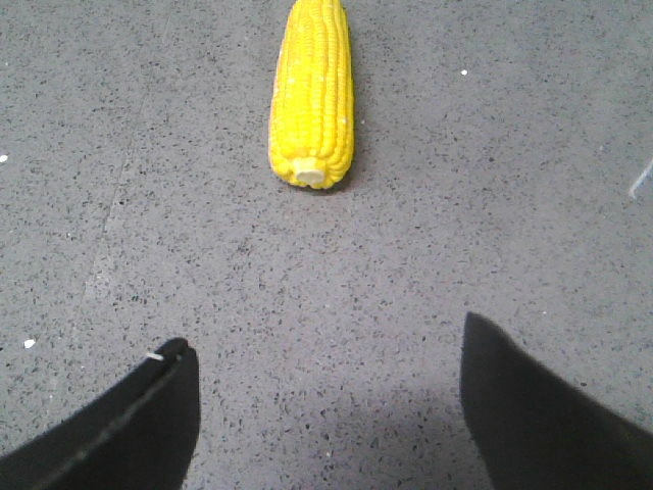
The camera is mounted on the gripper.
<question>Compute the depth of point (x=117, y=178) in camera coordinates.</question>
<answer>12.6 in</answer>
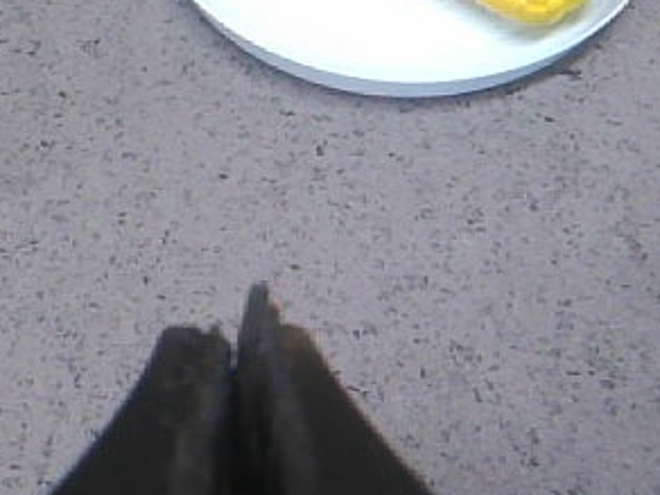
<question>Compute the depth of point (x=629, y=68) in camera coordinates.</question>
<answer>15.1 in</answer>
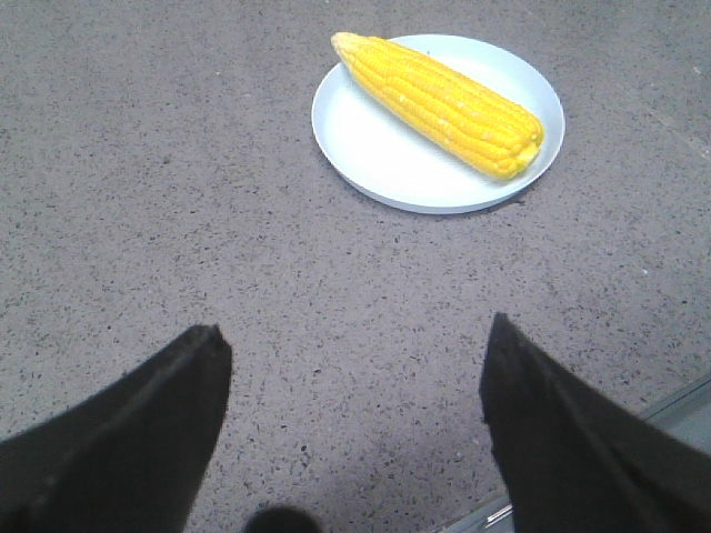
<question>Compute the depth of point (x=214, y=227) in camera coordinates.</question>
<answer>14.5 in</answer>
